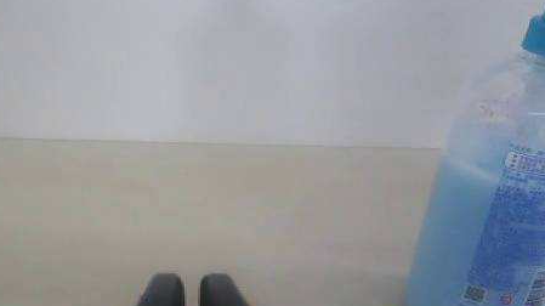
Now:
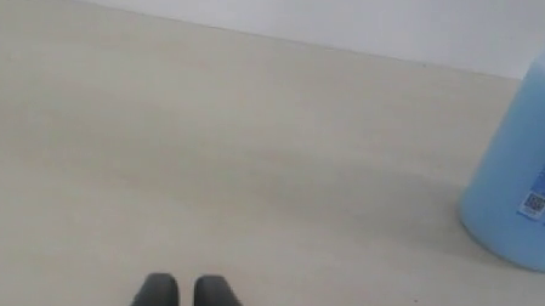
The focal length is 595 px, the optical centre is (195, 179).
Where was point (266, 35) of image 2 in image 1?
[194, 141]
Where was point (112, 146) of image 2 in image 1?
[45, 291]
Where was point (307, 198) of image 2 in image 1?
out of view
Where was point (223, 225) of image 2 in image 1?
out of view
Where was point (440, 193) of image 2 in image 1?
[383, 288]
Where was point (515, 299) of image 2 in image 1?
out of view
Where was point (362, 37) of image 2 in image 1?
[286, 130]
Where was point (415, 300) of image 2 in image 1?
out of view
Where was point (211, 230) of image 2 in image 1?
out of view
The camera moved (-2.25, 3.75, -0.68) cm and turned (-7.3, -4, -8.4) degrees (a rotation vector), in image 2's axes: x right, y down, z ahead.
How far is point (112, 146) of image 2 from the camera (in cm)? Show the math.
Same point in image 1: (45, 291)
Lens distortion: small
Without the rotation = (45, 291) rotated by (7.3, 4, 8.4) degrees = (81, 194)
Parallax in y = 194 - 146 = 48 px
Pixels from centre = 194 - 179 = 15 px
Depth = (focal length * move down - pixels from centre * move ahead) / parallax = (595 * 3.75 - 15 * (-0.68)) / 48 = (2231.25 - (-10.2)) / 48 = 2241.45 / 48 = 46.7 cm
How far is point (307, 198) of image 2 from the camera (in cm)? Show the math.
Same point in image 1: out of view, so can't triangulate
Depth: about 44.5 cm
